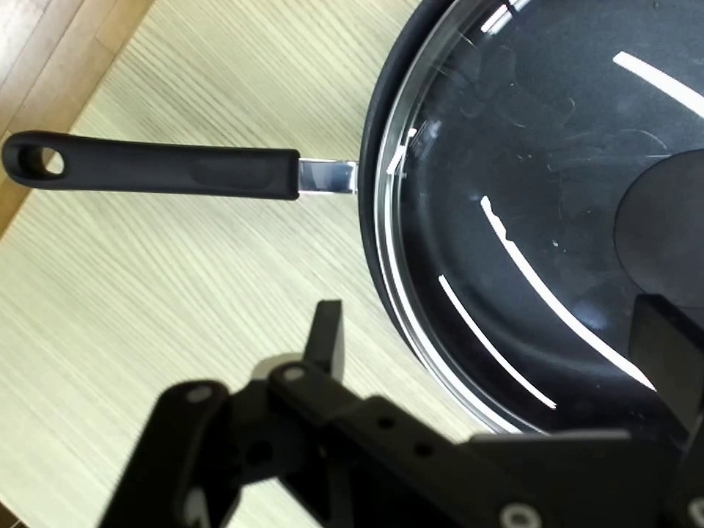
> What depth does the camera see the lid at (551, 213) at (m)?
0.313 meters
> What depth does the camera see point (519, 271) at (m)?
0.324 meters
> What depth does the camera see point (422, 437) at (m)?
0.089 meters
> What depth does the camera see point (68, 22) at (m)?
1.226 meters
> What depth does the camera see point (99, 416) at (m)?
0.439 meters
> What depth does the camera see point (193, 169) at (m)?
0.279 meters
